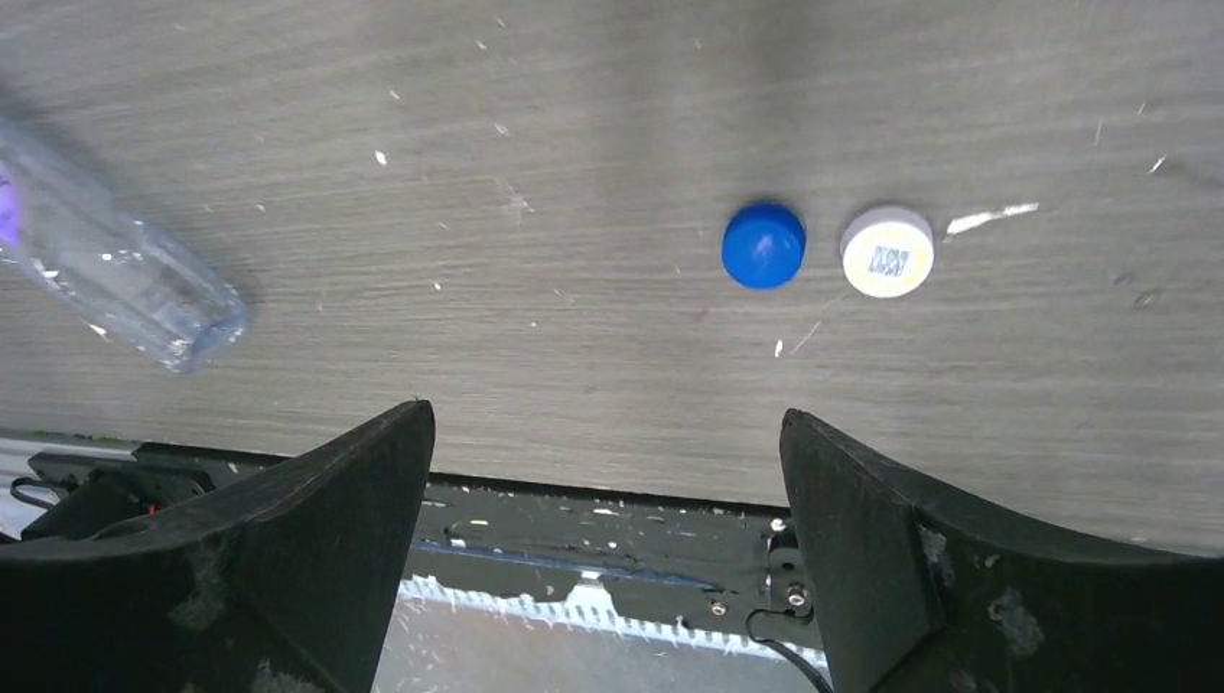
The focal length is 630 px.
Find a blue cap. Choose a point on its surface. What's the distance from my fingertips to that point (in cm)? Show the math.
Where the fingertips would meet: at (602, 419), depth: about 14.9 cm
Blue cap: at (767, 238), depth: about 22.3 cm
Ahead = object depth - fingertip depth = 22.3 - 14.9 = 7.4 cm
Right of the fingertips: about 5.7 cm
Down from the fingertips: about -5.6 cm
Distance = sqrt(ahead^2 + right^2 + down^2) = sqrt(7.4^2 + 5.7^2 + (-5.6)^2) = 10.9 cm
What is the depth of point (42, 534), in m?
0.438
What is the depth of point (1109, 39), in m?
0.174
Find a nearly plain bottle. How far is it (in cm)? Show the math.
Pixel: (150, 296)
Edges: (65, 301), (129, 215)
Apparent size = sqrt((129 - 65)^2 + (301 - 215)^2) = 107 px
Physical size: about 4.9 cm
Distance = focal length * physical size / apparent size = 630 * 4.9 / 107 = 28.9 cm
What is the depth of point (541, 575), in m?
0.405
